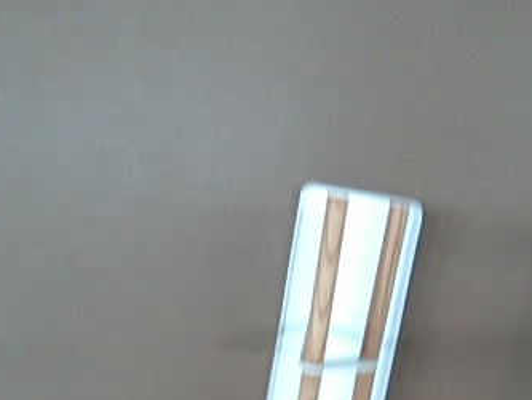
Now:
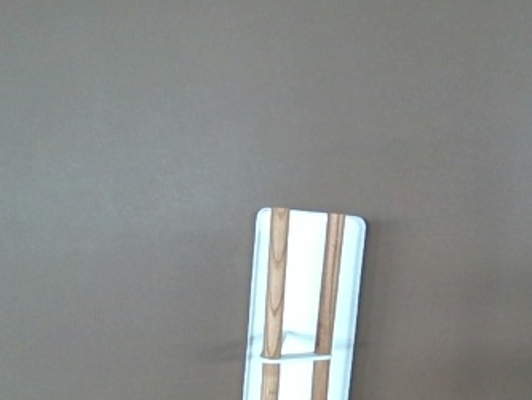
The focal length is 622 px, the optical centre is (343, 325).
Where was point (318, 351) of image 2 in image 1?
[364, 357]
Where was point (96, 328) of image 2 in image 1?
[111, 303]
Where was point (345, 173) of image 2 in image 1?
[405, 152]
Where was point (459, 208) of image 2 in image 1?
[529, 202]
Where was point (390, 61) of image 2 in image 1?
[469, 25]
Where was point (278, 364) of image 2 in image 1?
[320, 371]
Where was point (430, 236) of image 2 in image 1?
[493, 230]
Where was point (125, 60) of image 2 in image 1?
out of view
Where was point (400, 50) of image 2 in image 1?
[482, 13]
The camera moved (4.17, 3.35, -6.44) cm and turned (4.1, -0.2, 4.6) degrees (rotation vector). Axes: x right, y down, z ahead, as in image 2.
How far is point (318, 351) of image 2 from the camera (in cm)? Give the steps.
In image 1: (364, 357)
Lens distortion: small
With the camera's turn undone = (364, 357) rotated by (-4.1, 0.2, -4.6) degrees = (371, 400)
Shift in x = 371 - 318 = 53 px
Pixels from centre = 371 - 343 = 28 px
Depth = (focal length × move right - pixels from centre × move ahead) / shift = (622 × 4.17 - 28 × (-6.44)) / 53 = (2593.74 - (-180.32)) / 53 = 2774.06 / 53 = 52.3 cm
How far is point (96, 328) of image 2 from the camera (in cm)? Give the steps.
In image 1: (111, 303)
Lens distortion: small
With the camera's turn undone = (111, 303) rotated by (-4.1, 0.2, -4.6) degrees = (114, 366)
Shift in y = 366 - 328 = 38 px
Pixels from centre = 366 - 325 = 41 px
Depth = (focal length × move down - pixels from centre × move ahead) / shift = (622 × 3.35 - 41 × (-6.44)) / 38 = (2083.7 - (-264.04)) / 38 = 2347.74 / 38 = 61.8 cm
